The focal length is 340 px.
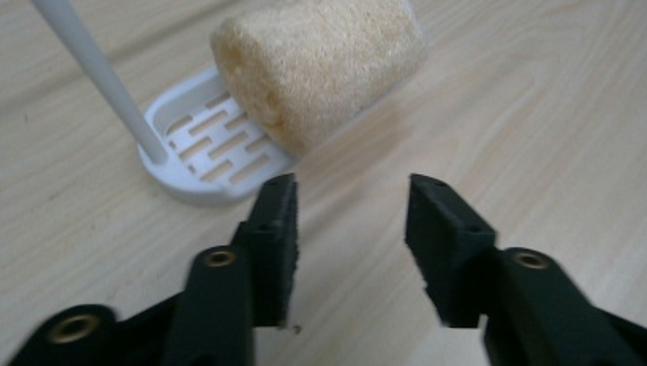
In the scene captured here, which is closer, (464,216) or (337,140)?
(464,216)

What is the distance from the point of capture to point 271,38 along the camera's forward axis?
0.127 m

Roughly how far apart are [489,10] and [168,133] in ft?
0.725

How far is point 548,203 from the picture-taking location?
0.545 feet

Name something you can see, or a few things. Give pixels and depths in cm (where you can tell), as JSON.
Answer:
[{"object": "slotted white rack", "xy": [184, 152]}, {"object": "loofah sponge", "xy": [320, 62], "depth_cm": 13.2}]

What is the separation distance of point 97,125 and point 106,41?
6.5cm

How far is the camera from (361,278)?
0.146 metres

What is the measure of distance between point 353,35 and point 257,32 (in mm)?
38

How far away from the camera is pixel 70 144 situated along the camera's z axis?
0.168 meters

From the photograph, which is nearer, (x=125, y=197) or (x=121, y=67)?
(x=125, y=197)

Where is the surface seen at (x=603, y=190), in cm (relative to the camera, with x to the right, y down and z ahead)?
(14.0, 0.4, 17.1)

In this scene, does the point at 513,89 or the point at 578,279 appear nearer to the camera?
the point at 578,279

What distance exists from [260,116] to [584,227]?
15.9 centimetres

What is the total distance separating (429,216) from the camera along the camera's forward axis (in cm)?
8.7

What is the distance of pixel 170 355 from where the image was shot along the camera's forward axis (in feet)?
0.156

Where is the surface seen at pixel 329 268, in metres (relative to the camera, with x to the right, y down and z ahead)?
(0.003, 0.037, 0.147)

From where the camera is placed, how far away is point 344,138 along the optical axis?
178mm

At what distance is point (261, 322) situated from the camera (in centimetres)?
7.7
